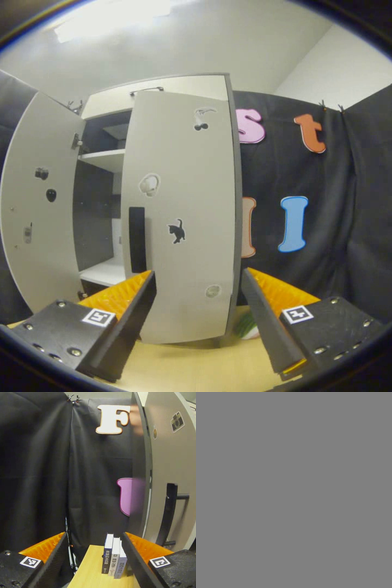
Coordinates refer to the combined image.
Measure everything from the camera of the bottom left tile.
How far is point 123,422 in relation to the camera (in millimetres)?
617

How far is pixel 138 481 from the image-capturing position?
18.54 inches

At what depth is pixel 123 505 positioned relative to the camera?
73.0cm

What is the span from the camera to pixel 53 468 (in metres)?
0.540

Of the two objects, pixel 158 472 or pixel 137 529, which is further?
pixel 137 529

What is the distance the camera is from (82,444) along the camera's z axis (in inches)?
27.30

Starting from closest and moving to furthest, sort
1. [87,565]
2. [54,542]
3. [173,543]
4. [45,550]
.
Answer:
[45,550] < [54,542] < [173,543] < [87,565]

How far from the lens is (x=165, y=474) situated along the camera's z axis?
9.63 inches

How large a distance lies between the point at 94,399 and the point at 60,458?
638 millimetres

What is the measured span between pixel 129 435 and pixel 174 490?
0.649 metres

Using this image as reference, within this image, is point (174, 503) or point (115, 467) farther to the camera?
point (115, 467)

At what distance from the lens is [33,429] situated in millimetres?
354

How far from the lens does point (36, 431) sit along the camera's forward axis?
1.227 feet

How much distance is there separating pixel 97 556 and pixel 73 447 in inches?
34.22

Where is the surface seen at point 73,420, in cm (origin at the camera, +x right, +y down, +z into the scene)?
(-17.2, -56.2, 65.9)

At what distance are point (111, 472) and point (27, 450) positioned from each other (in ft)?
1.665

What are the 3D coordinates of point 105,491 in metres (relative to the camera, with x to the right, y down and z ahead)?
(0.049, 0.013, 0.740)

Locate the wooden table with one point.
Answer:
(96, 586)
